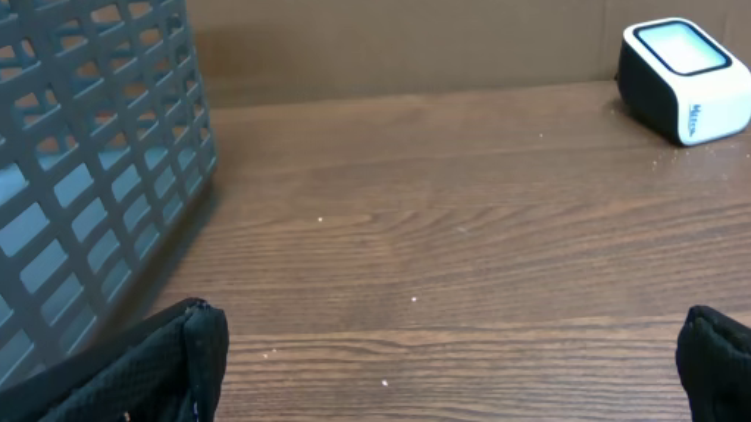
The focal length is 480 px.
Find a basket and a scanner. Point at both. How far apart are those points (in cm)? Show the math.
Basket: at (63, 144), depth ≈ 25.1 cm
Scanner: at (687, 80), depth ≈ 43.6 cm
Gap across the image ≈ 42.9 cm
Depth gap = 43.6 - 25.1 = 18.5 cm
Total distance = √(gap across the image² + depth gap²) = √(42.9² + 18.5²) = 46.7 cm
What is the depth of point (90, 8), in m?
0.26
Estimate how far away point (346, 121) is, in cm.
57.2
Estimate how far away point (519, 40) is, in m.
0.59
